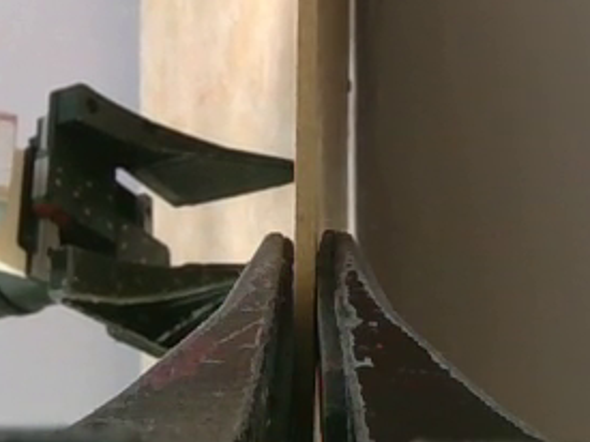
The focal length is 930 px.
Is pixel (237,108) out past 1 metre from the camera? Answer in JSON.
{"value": false}

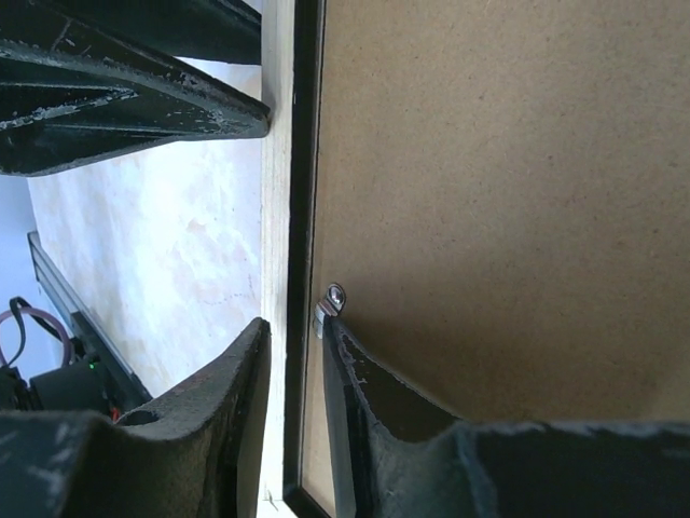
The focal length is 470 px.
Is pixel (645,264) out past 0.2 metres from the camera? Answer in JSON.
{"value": false}

